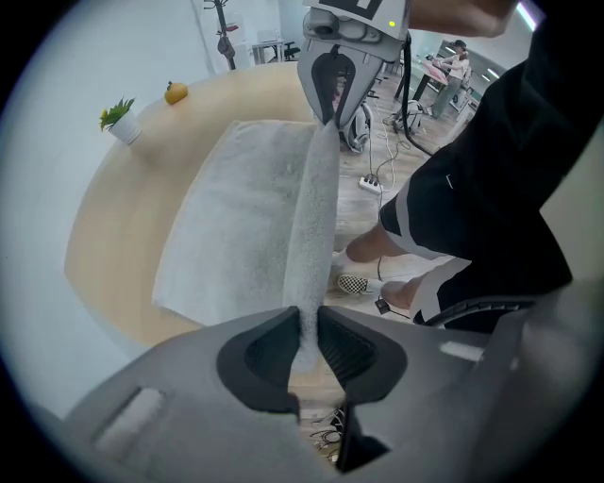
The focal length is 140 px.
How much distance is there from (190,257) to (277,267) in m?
0.100

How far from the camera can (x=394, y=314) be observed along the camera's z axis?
2.549 feet

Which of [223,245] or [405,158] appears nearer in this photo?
[223,245]

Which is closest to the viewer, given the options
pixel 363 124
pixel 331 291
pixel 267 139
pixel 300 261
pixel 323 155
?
pixel 300 261

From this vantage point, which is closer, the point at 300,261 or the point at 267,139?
the point at 300,261

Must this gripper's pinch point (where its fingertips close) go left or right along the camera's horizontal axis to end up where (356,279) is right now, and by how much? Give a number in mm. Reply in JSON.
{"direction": "right", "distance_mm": 293}

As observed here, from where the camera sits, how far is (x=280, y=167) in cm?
16.7

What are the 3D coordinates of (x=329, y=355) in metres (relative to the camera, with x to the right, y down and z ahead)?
(0.018, 0.086, 0.087)

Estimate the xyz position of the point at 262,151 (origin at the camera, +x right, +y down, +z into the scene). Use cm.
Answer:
(-5.8, -12.1, 17.5)

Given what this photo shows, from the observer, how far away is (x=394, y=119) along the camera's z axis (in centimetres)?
128.2

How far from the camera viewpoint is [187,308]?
0.114 meters

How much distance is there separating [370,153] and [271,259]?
4.783 feet

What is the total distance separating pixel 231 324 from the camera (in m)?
0.069

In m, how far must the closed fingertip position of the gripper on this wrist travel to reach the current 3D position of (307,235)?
0.059

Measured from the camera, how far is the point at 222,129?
19.9 cm

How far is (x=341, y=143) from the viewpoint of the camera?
1.175m

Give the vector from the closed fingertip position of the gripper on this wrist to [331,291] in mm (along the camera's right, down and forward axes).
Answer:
(154, 270, 710)

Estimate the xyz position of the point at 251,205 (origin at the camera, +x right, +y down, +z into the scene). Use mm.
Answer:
(-59, -37, 150)

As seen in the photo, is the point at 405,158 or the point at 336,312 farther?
the point at 405,158

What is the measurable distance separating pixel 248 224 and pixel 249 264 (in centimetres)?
4.2

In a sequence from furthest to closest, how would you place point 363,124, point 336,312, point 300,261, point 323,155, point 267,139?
1. point 363,124
2. point 267,139
3. point 323,155
4. point 300,261
5. point 336,312

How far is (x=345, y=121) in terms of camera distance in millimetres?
149

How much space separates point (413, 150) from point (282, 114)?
1785 mm

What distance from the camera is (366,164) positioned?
1.106m

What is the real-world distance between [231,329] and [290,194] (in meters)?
0.135

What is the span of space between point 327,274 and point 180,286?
15.5cm

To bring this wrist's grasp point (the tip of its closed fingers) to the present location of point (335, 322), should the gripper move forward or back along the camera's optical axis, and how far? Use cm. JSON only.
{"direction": "back", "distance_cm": 2.8}
